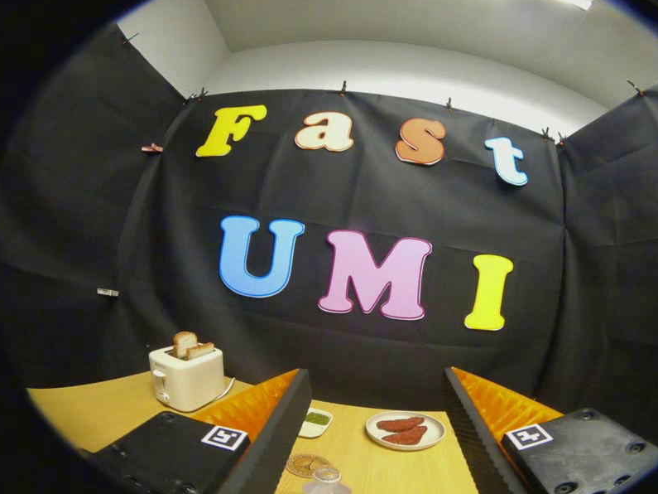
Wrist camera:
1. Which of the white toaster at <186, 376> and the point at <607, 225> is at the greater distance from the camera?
the point at <607, 225>
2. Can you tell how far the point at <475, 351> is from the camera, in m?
0.741 m
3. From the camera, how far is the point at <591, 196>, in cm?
67.6 cm
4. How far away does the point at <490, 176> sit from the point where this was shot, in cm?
88.1 cm
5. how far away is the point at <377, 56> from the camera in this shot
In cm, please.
120.2 cm
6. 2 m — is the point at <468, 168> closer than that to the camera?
yep
